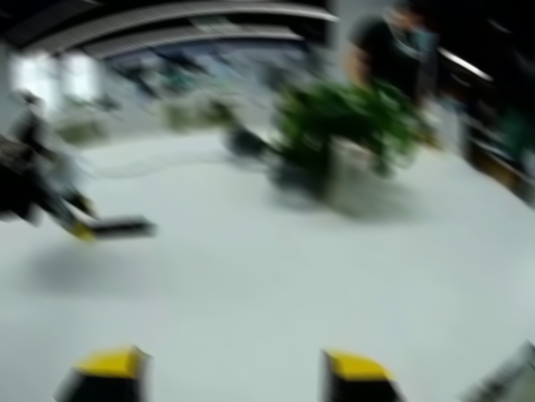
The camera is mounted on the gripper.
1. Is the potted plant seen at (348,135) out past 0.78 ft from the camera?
Yep
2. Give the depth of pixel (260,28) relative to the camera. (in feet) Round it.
13 ft
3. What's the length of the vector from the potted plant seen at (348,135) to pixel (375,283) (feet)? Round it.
1 ft
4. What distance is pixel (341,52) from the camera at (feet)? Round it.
9 ft
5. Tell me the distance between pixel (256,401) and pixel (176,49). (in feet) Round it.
16 ft
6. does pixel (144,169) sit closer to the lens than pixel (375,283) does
Nope
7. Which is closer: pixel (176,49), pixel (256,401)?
Pixel (256,401)
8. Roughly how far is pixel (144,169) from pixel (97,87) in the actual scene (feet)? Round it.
15 ft
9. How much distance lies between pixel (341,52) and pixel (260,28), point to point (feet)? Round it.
6 ft
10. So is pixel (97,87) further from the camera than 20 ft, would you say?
Nope
